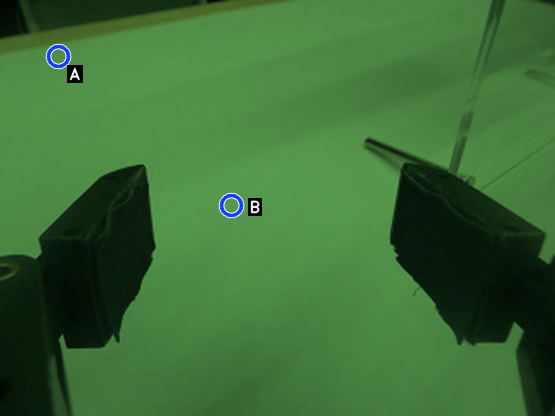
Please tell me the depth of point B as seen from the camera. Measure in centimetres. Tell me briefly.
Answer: It's 19.3 cm away.
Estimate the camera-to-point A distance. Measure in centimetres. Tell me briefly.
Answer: Looks like 30.7 cm.
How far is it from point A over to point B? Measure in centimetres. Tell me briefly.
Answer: That's roughly 23.9 cm.
